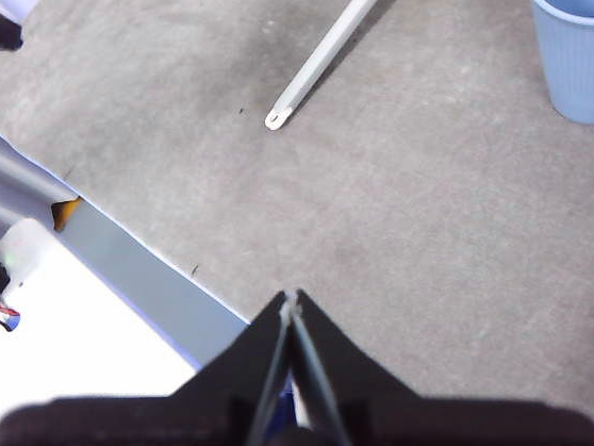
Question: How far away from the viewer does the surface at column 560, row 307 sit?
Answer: roughly 28.3 cm

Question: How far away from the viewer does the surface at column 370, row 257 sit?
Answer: roughly 34.3 cm

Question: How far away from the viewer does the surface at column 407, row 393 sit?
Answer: roughly 8.1 cm

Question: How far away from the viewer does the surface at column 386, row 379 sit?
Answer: roughly 8.7 cm

